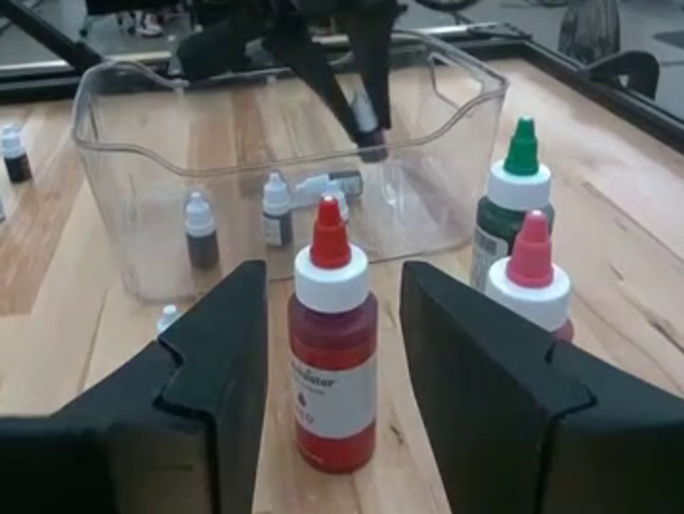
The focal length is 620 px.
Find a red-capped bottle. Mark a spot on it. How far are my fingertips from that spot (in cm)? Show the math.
Where the fingertips would meet: pixel (334, 281), depth ~ 10.9 cm
Red-capped bottle: pixel (335, 308), depth ~ 22.0 cm
Forward = object depth - fingertip depth = 22.0 - 10.9 = 11.1 cm
Right of the fingertips ~ 1.1 cm
Down from the fingertips ~ 2.8 cm
Straight-line distance = sqrt(forward**2 + right**2 + down**2) = sqrt(11.1**2 + 1.1**2 + 2.8**2) = 11.5 cm
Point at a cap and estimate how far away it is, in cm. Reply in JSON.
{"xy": [199, 218], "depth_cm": 32.2}
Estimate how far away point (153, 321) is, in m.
0.351
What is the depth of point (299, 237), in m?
0.350
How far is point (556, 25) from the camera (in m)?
2.944
